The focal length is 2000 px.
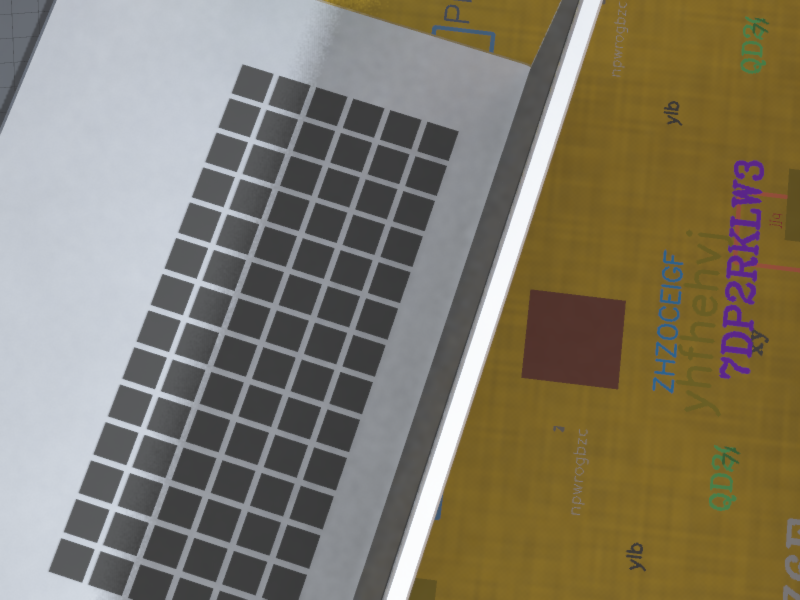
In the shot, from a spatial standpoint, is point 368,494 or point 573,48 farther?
point 368,494

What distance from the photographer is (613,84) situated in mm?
996

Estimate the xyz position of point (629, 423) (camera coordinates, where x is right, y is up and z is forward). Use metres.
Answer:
(0.108, -0.058, 0.943)

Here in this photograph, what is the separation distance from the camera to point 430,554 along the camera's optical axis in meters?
0.922

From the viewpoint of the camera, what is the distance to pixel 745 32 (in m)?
1.006

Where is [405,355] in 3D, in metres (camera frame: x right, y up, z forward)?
(0.003, -0.026, 0.938)

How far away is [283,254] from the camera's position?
3.118ft

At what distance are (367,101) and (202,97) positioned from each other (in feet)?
0.264

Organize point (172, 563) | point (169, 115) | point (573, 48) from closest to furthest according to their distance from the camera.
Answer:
point (573, 48) < point (172, 563) < point (169, 115)

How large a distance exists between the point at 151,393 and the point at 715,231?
0.929 ft

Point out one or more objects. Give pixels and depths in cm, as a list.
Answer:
- laptop (253, 290): 94.5 cm

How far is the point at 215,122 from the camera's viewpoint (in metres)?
0.971

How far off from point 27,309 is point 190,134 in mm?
116

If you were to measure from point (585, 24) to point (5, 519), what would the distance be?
35.7 cm

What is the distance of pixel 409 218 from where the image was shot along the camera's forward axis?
95.7cm

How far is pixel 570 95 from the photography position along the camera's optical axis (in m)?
0.746

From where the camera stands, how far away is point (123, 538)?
90.7 centimetres
